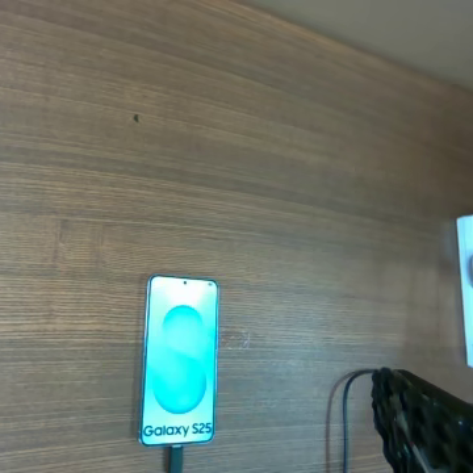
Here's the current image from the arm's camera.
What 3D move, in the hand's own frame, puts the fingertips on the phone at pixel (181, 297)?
left by 0.005m; down by 0.148m; forward by 0.254m
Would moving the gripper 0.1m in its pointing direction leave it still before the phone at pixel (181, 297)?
yes
